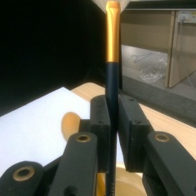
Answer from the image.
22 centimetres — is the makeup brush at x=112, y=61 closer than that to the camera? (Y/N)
Y

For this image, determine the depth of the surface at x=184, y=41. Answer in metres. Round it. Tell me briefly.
Looking through the camera, the surface at x=184, y=41 is about 1.34 metres away.

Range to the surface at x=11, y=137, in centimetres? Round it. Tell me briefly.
The camera is separated from the surface at x=11, y=137 by 37 centimetres.

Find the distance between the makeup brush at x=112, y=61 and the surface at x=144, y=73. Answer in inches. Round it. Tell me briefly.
As the crow flies, the makeup brush at x=112, y=61 to the surface at x=144, y=73 is 77 inches.

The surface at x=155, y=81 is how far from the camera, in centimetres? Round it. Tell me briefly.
From the viewpoint of this photo, the surface at x=155, y=81 is 179 centimetres away.

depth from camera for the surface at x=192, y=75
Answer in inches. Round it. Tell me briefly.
The surface at x=192, y=75 appears at a camera distance of 73 inches.

